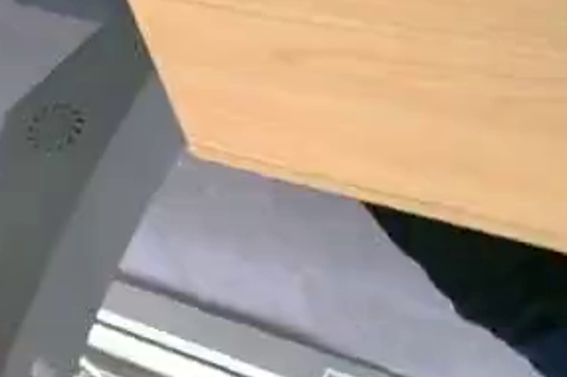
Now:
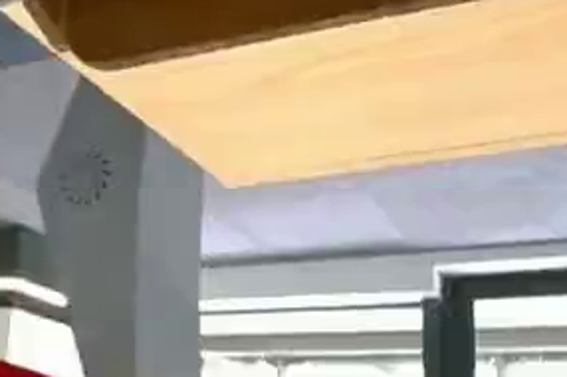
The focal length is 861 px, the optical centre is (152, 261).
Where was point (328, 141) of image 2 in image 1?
[304, 145]
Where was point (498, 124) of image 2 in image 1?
[459, 191]
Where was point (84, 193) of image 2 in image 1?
[47, 141]
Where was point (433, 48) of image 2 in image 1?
[438, 80]
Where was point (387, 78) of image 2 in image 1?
[385, 96]
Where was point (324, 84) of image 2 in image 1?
[328, 78]
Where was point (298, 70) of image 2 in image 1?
[312, 51]
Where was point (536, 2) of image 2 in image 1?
[544, 69]
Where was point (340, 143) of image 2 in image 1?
[314, 152]
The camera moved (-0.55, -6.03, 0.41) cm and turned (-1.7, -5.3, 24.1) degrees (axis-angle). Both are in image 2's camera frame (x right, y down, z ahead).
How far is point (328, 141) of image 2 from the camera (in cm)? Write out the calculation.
Match in image 1: (304, 145)
Lens distortion: small
With the camera's turn undone = (304, 145) rotated by (1.7, 5.3, -24.1) degrees = (318, 47)
Parallax in y = 47 - 141 = -94 px
Pixels from centre = 47 - 261 = -214 px
Depth = (focal length · move down - pixels from centre · move ahead) / parallax = (861 · (-6.03) - (-214) · 0.41) / (-94) = (-5191.83 - (-87.74)) / (-94) = -5104.09 / (-94) = 54.3 cm
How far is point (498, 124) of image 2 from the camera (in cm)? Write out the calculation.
Match in image 1: (459, 191)
Lens distortion: small
With the camera's turn undone = (459, 191) rotated by (1.7, 5.3, -24.1) degrees = (488, 22)
Parallax in y = 22 - 124 = -102 px
Pixels from centre = 22 - 261 = -239 px
Depth = (focal length · move down - pixels from centre · move ahead) / parallax = (861 · (-6.03) - (-239) · 0.41) / (-102) = (-5191.83 - (-97.99)) / (-102) = -5093.84 / (-102) = 49.9 cm
